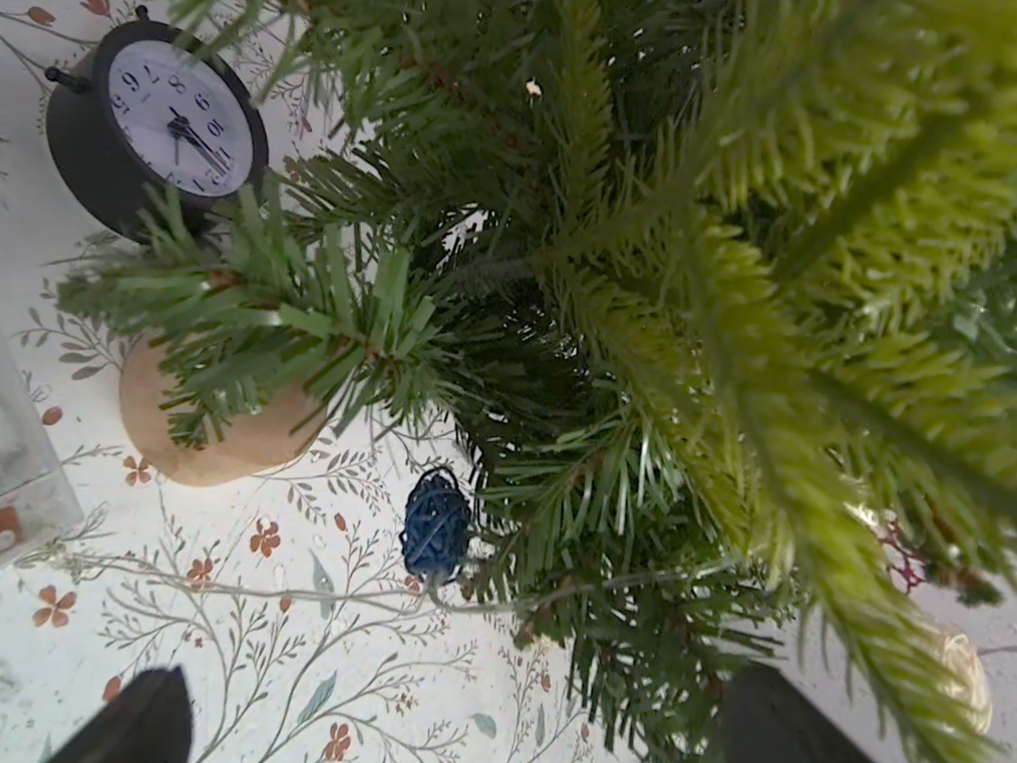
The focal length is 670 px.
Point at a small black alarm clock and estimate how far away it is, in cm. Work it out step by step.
Location: (149, 113)
Edges: (67, 187), (237, 76)
Span in the image = sqrt((237 - 67)^2 + (187 - 76)^2) = 203 px
True span: about 9.0 cm
Depth = focal length * true span / span in the image = 670 * 9.0 / 203 = 29.7 cm
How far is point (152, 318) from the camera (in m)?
0.12
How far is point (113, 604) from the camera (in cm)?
25.5
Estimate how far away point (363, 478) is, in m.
0.37
